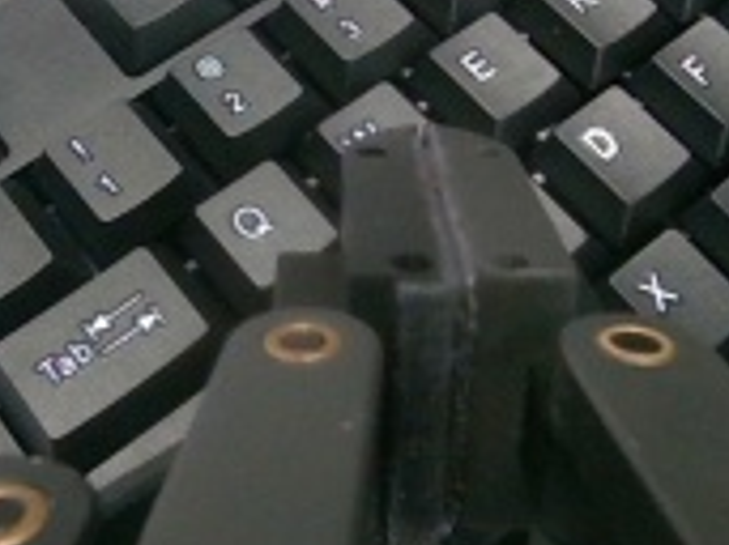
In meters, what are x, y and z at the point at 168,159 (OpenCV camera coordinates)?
(-0.024, -0.014, 0.115)

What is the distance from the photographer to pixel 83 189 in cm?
11.3

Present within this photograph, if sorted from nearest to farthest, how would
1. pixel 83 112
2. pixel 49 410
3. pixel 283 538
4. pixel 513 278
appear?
1. pixel 283 538
2. pixel 513 278
3. pixel 49 410
4. pixel 83 112

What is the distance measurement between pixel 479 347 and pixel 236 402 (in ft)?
0.074

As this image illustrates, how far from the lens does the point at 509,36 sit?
0.125 m

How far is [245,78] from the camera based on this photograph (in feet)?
0.395

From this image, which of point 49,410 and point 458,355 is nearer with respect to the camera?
point 458,355

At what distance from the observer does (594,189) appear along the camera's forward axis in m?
0.117

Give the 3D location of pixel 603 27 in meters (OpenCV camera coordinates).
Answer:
(0.032, -0.033, 0.127)

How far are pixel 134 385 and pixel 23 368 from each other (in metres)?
0.013

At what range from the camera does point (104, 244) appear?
0.367 ft

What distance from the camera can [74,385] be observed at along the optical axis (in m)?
0.102

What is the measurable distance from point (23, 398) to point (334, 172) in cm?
4.6

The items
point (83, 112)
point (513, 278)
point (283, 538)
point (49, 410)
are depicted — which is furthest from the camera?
point (83, 112)

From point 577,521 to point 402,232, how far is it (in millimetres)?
29

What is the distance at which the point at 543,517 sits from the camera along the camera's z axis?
0.256 ft

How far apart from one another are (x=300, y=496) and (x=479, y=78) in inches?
3.06

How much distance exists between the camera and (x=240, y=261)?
0.359 ft

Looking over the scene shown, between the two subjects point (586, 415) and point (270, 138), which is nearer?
point (586, 415)

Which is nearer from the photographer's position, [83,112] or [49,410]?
[49,410]

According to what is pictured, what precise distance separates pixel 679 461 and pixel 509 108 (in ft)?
0.224

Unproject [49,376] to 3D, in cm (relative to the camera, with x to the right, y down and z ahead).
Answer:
(-3.5, 1.2, 10.3)

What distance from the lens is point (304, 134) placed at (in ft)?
0.400
